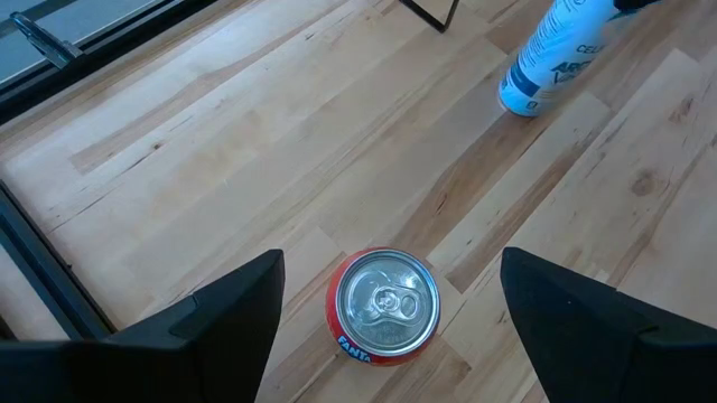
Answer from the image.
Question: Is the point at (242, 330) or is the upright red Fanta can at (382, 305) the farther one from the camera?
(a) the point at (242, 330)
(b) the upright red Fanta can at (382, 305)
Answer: b

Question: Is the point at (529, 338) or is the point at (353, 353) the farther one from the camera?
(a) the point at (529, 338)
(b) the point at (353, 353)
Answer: b

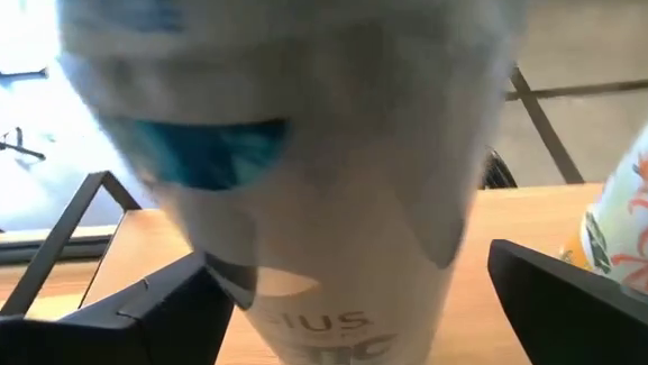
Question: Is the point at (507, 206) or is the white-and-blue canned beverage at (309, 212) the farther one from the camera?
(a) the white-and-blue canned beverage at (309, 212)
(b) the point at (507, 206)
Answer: b

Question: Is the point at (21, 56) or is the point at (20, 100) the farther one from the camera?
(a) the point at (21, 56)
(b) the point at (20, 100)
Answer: a

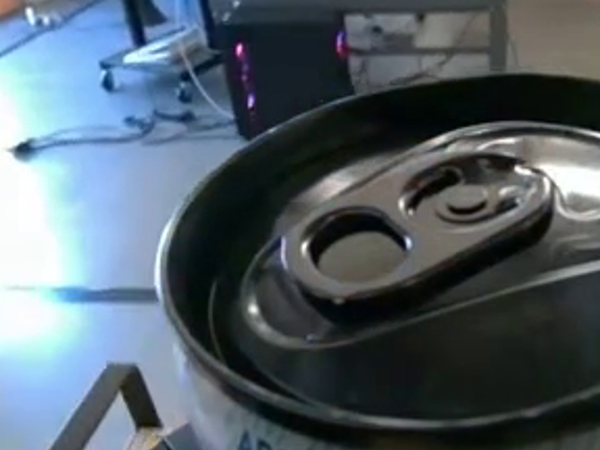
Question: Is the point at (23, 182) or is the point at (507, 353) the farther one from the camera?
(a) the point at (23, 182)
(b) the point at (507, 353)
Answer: a

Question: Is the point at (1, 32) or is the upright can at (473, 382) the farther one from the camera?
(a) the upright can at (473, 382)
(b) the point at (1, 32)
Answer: b

